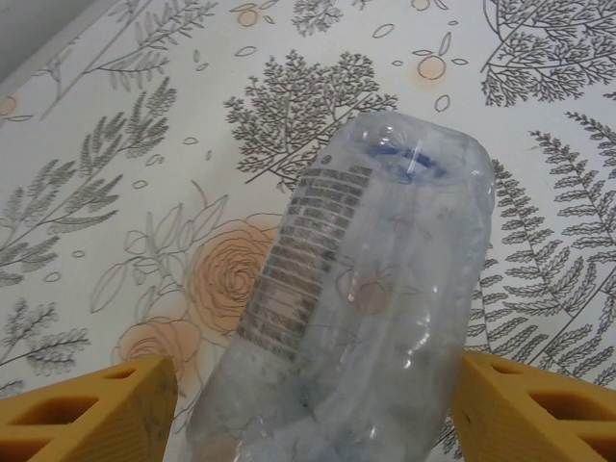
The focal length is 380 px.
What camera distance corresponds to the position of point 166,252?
5.34 inches

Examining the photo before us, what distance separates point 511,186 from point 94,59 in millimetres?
166

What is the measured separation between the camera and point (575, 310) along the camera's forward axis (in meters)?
0.112

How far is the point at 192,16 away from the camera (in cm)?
15.0

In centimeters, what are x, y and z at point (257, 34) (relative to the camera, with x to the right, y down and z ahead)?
(-1.8, -7.5, 14.4)

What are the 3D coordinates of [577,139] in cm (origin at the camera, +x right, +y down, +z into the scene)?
(8.7, -2.9, 11.9)

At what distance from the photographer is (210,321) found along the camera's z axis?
0.424 feet

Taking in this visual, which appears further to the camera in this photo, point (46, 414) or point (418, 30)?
point (418, 30)

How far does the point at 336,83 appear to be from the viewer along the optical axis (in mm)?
135

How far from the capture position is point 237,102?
14.1 centimetres

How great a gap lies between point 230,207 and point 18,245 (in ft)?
0.286

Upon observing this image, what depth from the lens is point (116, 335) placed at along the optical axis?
0.134m

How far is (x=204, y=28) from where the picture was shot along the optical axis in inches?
5.83

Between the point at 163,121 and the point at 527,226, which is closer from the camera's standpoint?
the point at 527,226

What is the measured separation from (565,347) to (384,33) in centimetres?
11.9

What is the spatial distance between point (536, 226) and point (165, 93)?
0.458ft

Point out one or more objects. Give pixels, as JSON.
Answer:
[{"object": "clear bottle", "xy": [366, 270]}]

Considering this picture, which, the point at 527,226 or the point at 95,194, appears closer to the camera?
the point at 527,226
